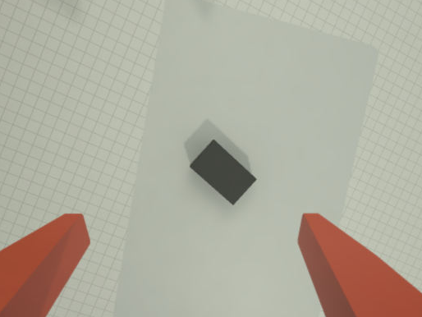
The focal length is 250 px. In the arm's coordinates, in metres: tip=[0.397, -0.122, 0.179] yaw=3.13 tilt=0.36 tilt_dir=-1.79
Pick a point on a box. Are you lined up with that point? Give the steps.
Box: pixel (222, 171)
Going straight down, the gripper lands at: (197, 174)
Offset right in the picture ≈ 0.026 m
Offset up in the picture ≈ 0.006 m
Picture right, in the arm's axes = (cos(yaw), sin(yaw)) = (cos(3.13), sin(3.13)) = (-1.000, 0.012)
Picture up, in the arm's axes = (-sin(yaw), cos(yaw)) = (-0.012, -1.000)
Move = offset right · picture right + offset up · picture up = 0.026 · (-1.000, 0.012) + 0.006 · (-0.012, -1.000) = (-0.026, -0.006) m
Goal = tip + move = (0.397, -0.122) + (-0.026, -0.006) = (0.371, -0.128) m
Length of the move = √((-0.026)² + (-0.006)²) = 0.027 m
Lined up (within 0.02 m)? 0.027 ≥ 0.02, so no
